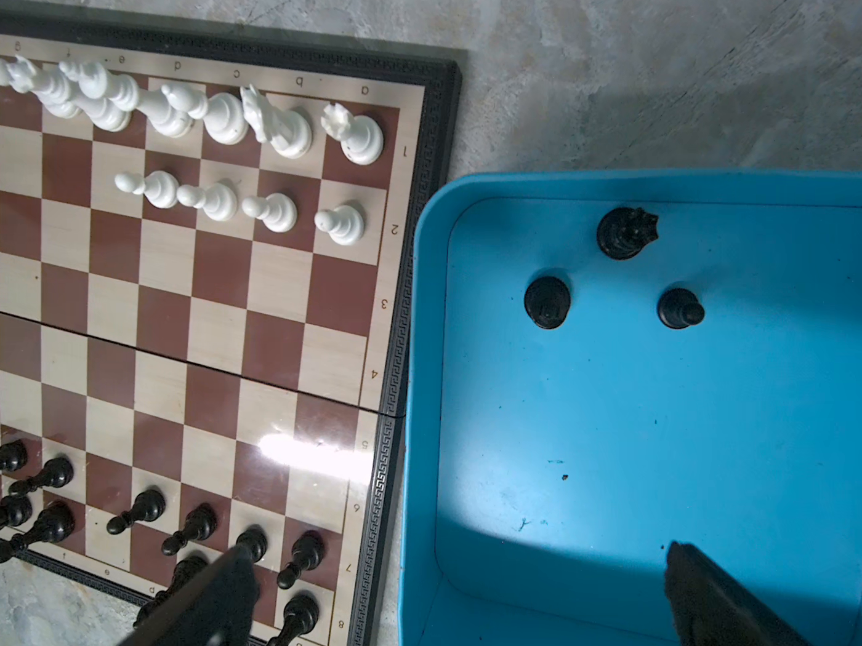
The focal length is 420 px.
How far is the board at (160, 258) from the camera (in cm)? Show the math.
Real size ~ 28.5 cm
Endpoints: (114, 594), (191, 32)
Size in pixels = sqrt((191 - 114)**2 + (594 - 32)**2) = 567 px
Depth = focal length * real size / size in pixels = 420 * 28.5 / 567 = 21.1 cm
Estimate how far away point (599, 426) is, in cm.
18.7
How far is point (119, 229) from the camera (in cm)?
20.8
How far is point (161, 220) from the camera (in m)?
0.203
